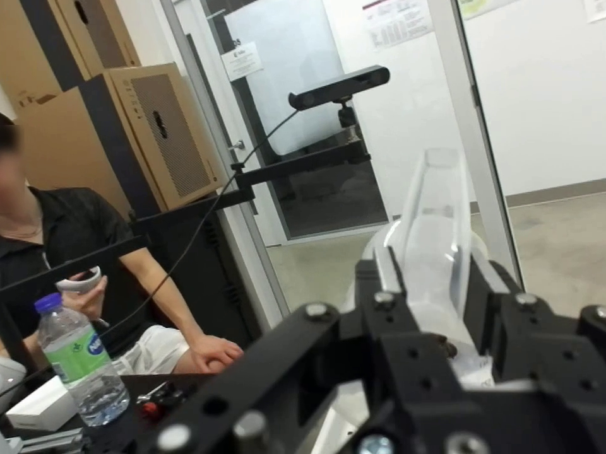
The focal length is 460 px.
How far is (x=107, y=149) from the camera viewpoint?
180.0 cm

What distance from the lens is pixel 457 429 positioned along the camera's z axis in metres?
0.072

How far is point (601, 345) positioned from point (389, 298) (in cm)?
5.4

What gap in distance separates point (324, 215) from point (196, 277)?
1.938m

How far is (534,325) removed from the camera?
0.370 ft

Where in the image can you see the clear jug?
(428, 242)

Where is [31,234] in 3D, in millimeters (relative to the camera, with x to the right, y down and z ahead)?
(-638, 17, 1148)

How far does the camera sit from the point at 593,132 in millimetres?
2589

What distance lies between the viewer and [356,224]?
3.803m

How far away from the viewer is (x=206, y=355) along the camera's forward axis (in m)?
1.325

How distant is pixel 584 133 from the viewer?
2609mm

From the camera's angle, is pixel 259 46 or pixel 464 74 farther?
pixel 259 46

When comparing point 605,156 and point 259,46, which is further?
point 259,46

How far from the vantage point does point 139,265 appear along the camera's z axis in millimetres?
1393

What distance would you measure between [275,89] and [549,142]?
1.785m

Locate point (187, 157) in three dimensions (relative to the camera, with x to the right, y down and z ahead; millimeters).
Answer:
(-475, -286, 1960)

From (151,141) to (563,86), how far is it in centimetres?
225.3

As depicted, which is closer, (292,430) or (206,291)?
(292,430)
